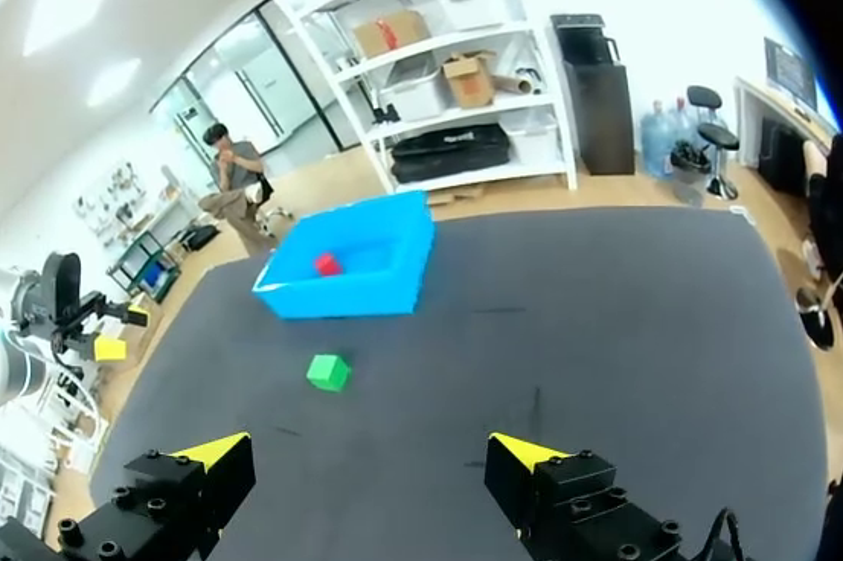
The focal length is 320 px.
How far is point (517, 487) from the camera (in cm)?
8.4
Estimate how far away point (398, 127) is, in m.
1.488
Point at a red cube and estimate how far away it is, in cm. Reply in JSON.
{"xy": [328, 266], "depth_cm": 46.3}
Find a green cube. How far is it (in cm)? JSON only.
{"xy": [328, 375], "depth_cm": 33.5}
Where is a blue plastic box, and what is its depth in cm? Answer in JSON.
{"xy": [378, 238], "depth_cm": 49.1}
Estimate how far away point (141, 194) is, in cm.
356.0
